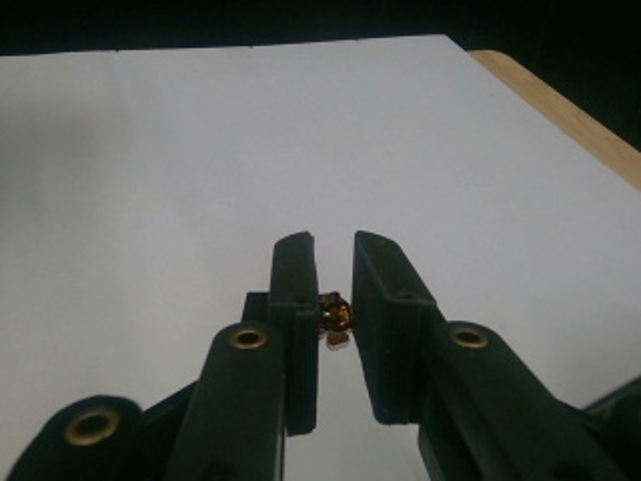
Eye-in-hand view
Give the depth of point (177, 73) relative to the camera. It's roughly 38.6 cm from the lens.
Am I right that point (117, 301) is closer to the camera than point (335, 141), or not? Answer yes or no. yes
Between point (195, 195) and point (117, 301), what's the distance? Estimated: 9.3 cm.
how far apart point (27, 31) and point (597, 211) approx 118.8 cm
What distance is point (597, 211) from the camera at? Estimated at 35.8 cm.
